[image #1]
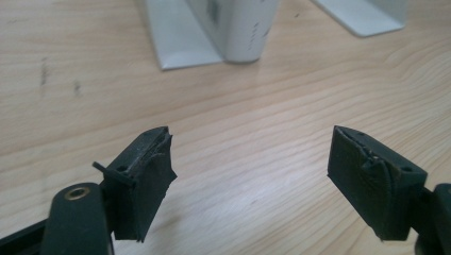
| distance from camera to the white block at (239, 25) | 179 millimeters |
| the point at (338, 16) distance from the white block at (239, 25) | 178 millimeters |
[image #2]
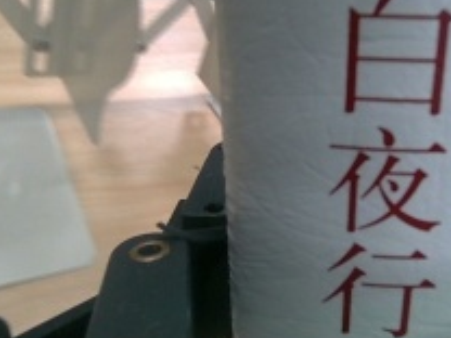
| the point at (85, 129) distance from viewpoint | 323 millimeters |
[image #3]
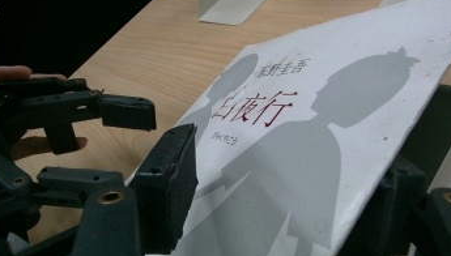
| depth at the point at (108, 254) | 49 millimeters |
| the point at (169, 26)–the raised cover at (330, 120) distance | 388 millimeters |
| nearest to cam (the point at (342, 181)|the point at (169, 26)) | the point at (342, 181) |
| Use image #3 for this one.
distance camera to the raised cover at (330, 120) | 82 millimeters |
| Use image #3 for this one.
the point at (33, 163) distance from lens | 360 millimeters |
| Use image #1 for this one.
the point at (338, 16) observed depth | 285 millimeters |
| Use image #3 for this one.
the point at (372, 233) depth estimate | 73 millimeters |
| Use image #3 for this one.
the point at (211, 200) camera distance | 96 millimeters |
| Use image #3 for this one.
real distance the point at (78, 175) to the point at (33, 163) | 269 millimeters |
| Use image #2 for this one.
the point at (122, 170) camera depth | 342 millimeters |
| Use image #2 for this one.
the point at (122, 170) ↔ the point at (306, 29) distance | 298 millimeters |
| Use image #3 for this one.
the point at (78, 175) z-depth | 146 millimeters |
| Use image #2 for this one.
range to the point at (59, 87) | 378 millimeters |
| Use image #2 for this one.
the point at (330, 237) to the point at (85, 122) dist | 282 millimeters |
